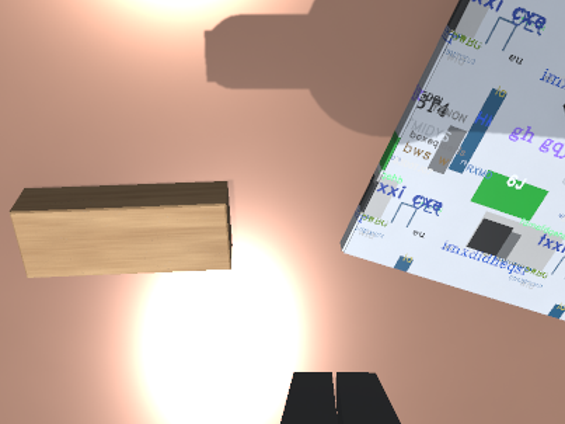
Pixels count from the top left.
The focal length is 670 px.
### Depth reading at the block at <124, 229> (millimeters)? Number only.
299

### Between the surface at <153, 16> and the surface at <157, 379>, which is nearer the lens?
surface at <153, 16>

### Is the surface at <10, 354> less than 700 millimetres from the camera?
yes

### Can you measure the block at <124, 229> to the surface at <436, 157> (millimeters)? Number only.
144

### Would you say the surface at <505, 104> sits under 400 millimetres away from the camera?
yes

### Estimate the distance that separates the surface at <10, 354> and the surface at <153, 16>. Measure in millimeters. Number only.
201

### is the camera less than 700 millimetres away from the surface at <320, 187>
yes

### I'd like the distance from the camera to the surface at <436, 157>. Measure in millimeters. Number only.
303

